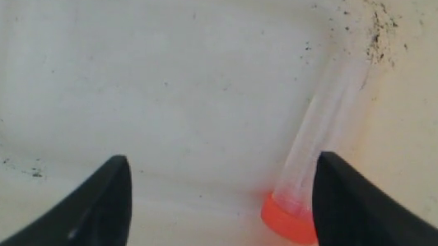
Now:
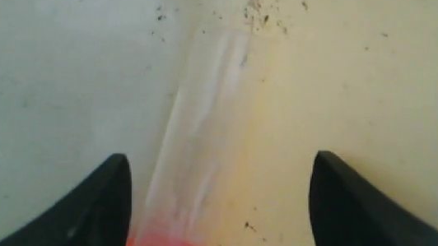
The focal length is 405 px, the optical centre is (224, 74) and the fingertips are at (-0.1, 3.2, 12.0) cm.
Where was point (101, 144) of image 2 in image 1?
[261, 123]
